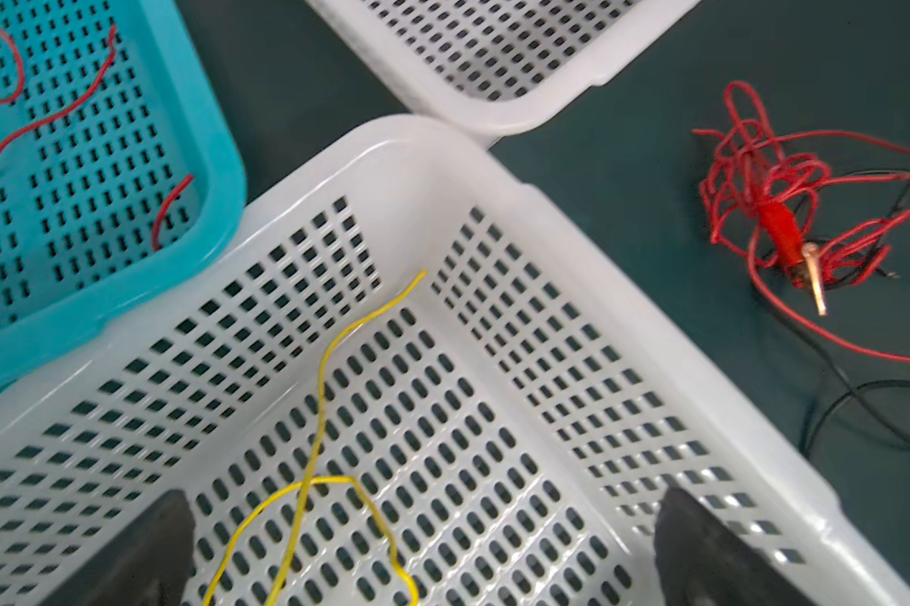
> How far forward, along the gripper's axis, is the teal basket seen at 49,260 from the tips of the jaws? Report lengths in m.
0.181 m forward.
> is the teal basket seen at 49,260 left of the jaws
Yes.
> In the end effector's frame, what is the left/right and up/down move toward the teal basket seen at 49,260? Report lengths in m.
0.207 m left, then 0.042 m down.
